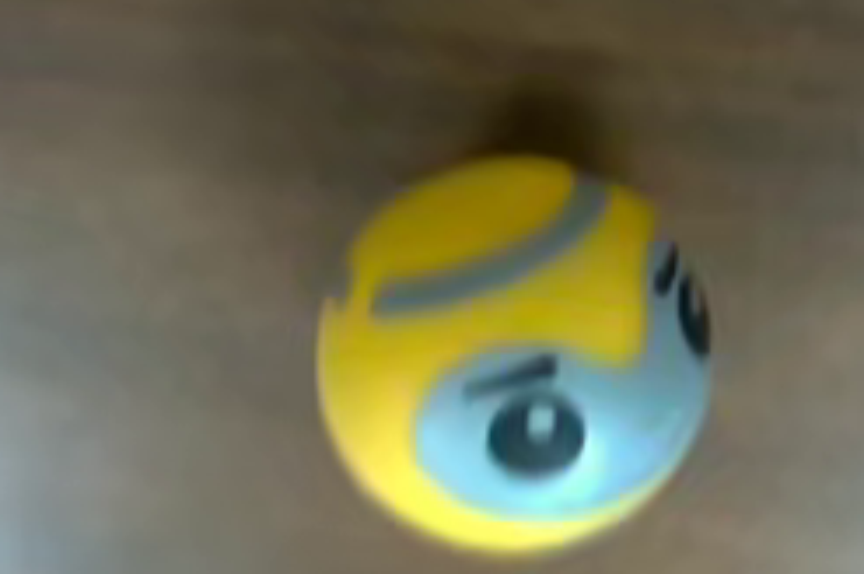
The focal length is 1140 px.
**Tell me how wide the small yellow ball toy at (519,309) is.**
5.4cm

